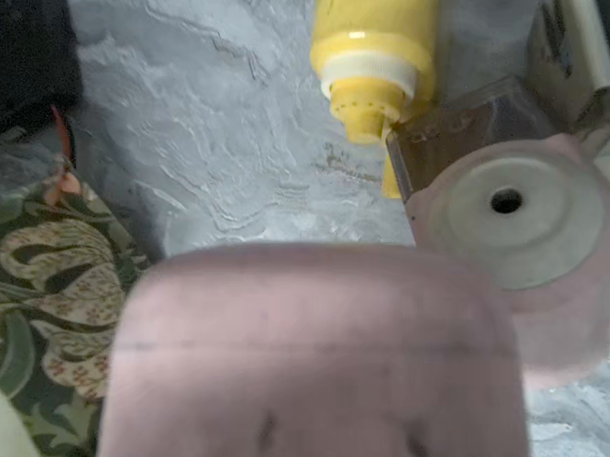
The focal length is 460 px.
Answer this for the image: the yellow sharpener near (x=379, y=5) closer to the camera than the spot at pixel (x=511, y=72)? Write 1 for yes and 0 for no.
1
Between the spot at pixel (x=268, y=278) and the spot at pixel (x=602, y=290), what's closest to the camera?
the spot at pixel (x=268, y=278)
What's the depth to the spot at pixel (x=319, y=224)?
About 9.4 inches.
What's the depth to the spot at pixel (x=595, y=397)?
The depth is 7.3 inches.
